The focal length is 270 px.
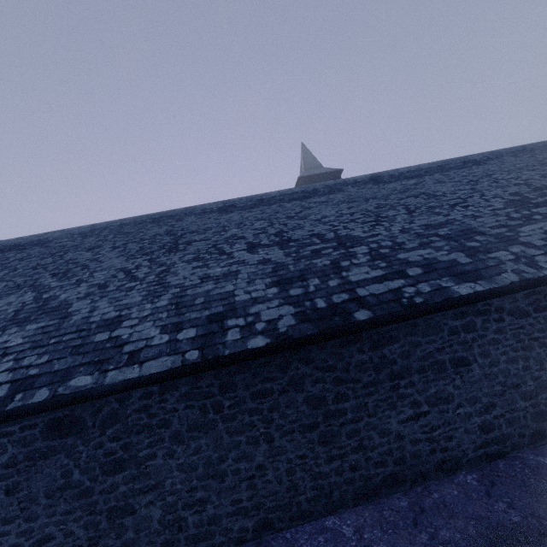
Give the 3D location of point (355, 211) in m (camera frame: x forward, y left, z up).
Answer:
(9.86, -2.97, 2.23)

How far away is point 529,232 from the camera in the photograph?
696cm

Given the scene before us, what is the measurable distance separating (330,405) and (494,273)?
4.37 m

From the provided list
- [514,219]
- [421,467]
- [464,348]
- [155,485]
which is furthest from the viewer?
[514,219]

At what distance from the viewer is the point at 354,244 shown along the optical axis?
7.55 metres

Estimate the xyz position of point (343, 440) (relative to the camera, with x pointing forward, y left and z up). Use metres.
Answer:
(4.74, -1.21, -2.89)

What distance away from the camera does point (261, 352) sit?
476 cm

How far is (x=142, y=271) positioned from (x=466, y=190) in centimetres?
1158

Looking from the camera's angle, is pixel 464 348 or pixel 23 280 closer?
pixel 464 348

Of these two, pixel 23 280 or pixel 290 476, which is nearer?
pixel 290 476

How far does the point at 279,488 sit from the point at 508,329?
519cm

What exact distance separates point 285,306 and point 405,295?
2.40 meters

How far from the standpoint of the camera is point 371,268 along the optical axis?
6395 millimetres

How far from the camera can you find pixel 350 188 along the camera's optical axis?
1249 cm

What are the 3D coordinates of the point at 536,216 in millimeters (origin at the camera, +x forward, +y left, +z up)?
(7613, -7316, 1582)

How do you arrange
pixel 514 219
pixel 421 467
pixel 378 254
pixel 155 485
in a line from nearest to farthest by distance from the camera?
1. pixel 155 485
2. pixel 421 467
3. pixel 378 254
4. pixel 514 219

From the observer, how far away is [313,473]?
15.1 feet

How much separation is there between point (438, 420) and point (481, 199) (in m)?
7.84

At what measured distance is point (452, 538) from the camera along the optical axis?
128 inches

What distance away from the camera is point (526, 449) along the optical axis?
4.92 m

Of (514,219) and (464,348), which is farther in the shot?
(514,219)

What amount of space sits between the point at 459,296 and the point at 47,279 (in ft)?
34.2

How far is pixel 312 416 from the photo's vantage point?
188 inches
